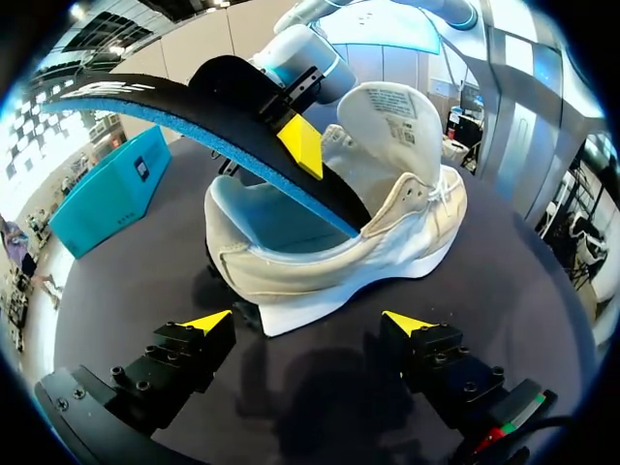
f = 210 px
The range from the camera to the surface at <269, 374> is 13.7 centimetres.
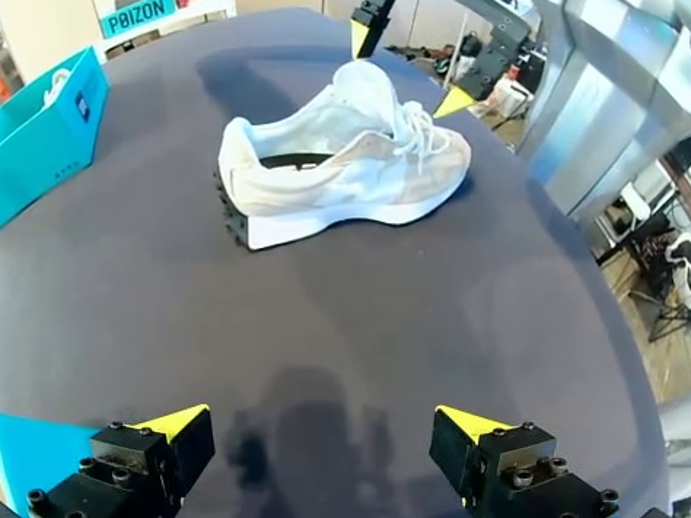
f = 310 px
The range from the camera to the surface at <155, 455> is 5.7 centimetres.
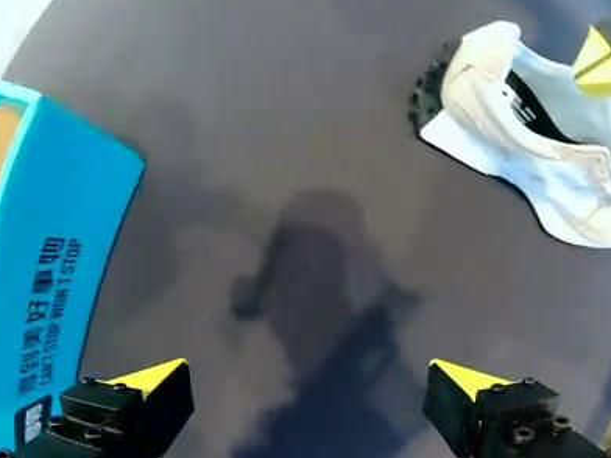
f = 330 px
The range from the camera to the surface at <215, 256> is 25.8 centimetres.
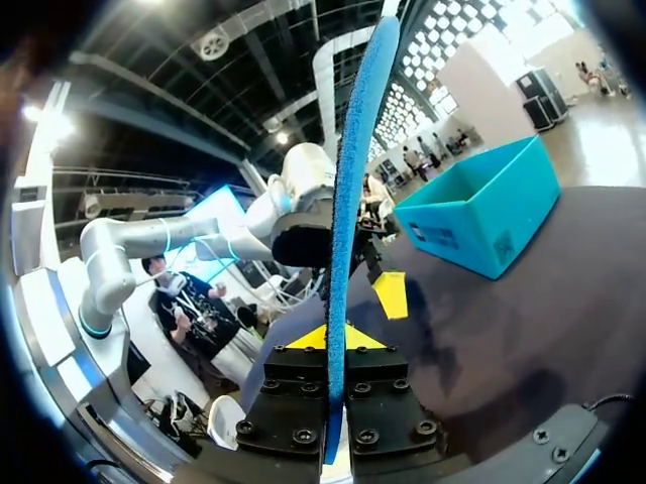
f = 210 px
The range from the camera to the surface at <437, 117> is 529.4 centimetres.
